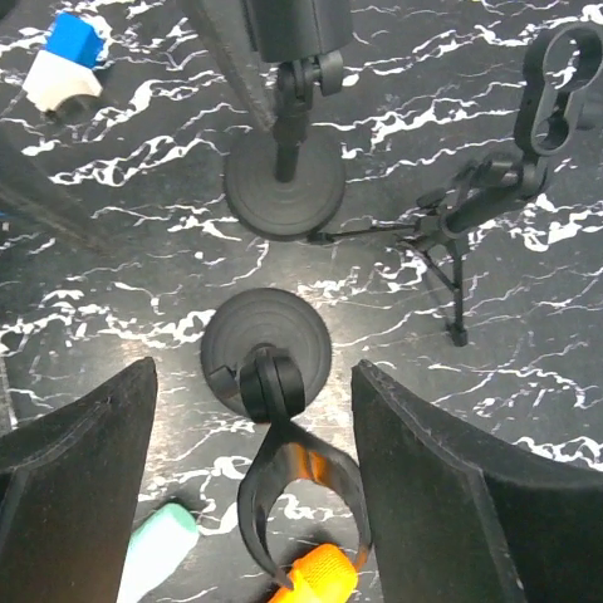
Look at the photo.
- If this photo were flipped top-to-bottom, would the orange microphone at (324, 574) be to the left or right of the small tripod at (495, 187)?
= left
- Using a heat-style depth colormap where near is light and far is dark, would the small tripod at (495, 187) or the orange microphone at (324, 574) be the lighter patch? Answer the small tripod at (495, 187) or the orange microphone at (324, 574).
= the small tripod
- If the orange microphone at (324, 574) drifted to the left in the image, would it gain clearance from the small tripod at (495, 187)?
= yes
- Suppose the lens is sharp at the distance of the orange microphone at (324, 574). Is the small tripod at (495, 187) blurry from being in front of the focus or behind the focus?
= in front of the focus
